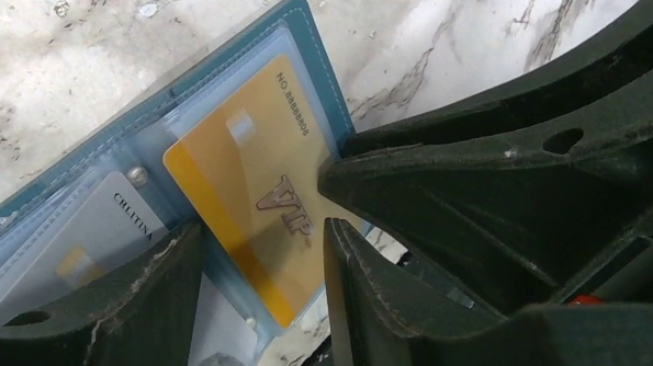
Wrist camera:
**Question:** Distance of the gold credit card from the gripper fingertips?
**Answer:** 2.2 cm

